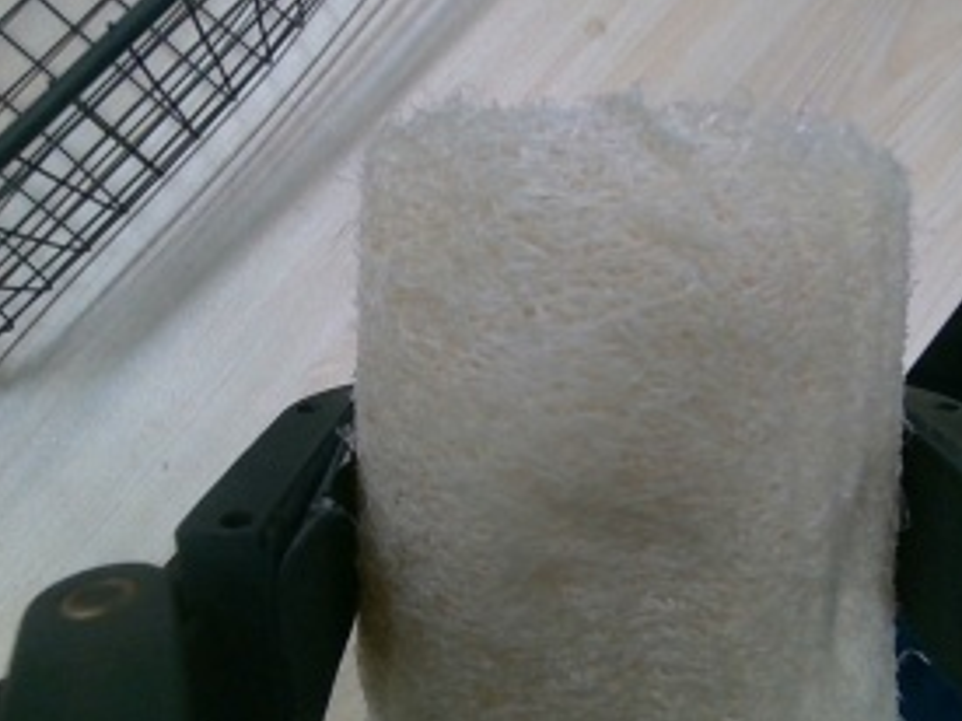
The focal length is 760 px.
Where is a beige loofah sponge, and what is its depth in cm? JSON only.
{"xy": [631, 453], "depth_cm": 6.8}
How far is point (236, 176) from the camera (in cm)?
20.1
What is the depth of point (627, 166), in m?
0.06
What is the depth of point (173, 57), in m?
0.20
